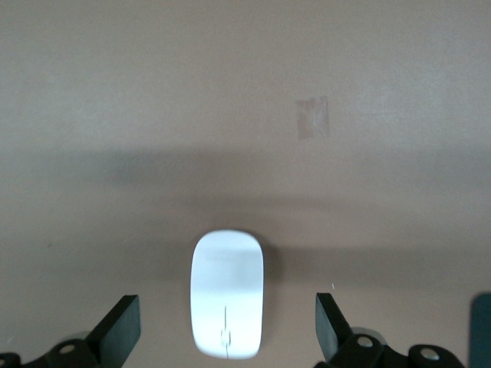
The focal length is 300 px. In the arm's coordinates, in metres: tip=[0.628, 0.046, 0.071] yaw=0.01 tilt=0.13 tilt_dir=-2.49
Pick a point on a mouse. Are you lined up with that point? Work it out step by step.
Mouse: pixel (227, 267)
Spot straight below the gripper: (245, 248)
Offset right in the image ≈ -0.014 m
Offset up in the image ≈ -0.017 m
Image right, in the arm's axes = (cos(yaw), sin(yaw)) = (cos(0.01), sin(0.01)) = (1.000, 0.010)
Image up, in the arm's axes = (-sin(yaw), cos(yaw)) = (-0.010, 1.000)
Move = offset right × image right + offset up × image up = -0.014 × (1.000, 0.010) + (-0.017) × (-0.010, 1.000) = (-0.014, -0.017) m
Goal = tip + move = (0.628, 0.046) + (-0.014, -0.017) = (0.614, 0.029) m
Length of the move = √((-0.014)² + (-0.017)²) = 0.022 m
Lined up (within 0.02 m)? 0.022 ≥ 0.02, so no
